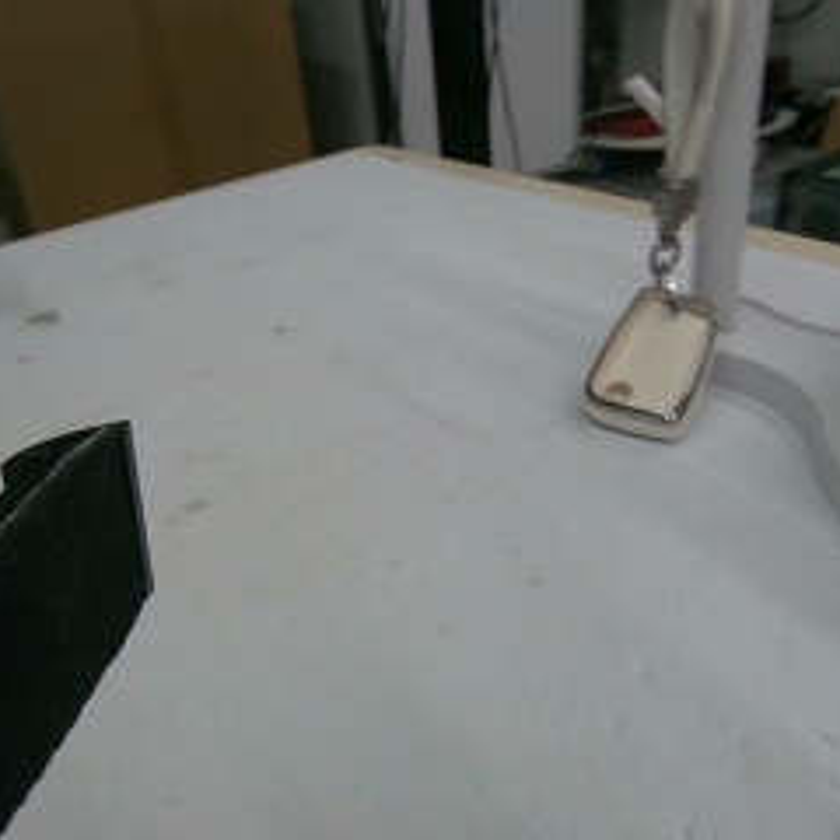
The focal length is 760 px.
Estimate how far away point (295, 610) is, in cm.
22.7
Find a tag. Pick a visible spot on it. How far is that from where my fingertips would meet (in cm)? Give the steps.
Where the fingertips would meet: at (482, 463), depth ≈ 11.2 cm
Tag: at (652, 365), depth ≈ 29.7 cm
Ahead = object depth - fingertip depth = 29.7 - 11.2 = 18.5 cm
Right of the fingertips ≈ 8.1 cm
Down from the fingertips ≈ -2.7 cm
Straight-line distance = sqrt(ahead^2 + right^2 + down^2) = sqrt(18.5^2 + 8.1^2 + (-2.7)^2) = 20.4 cm
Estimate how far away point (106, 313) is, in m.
0.444
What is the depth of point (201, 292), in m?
0.458
